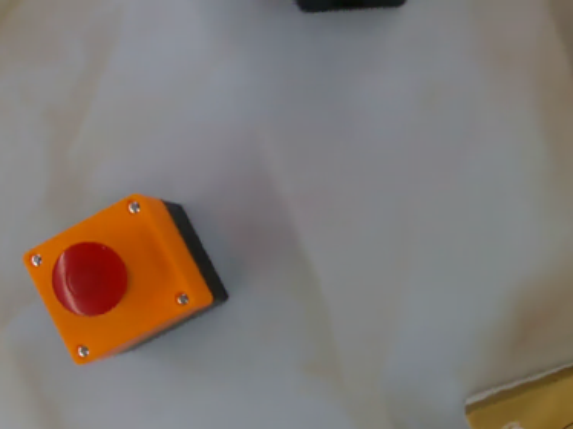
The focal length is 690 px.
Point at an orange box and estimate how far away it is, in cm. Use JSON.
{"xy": [126, 278], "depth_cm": 37.6}
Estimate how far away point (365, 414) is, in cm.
44.9
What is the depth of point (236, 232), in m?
0.452
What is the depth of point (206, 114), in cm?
45.1
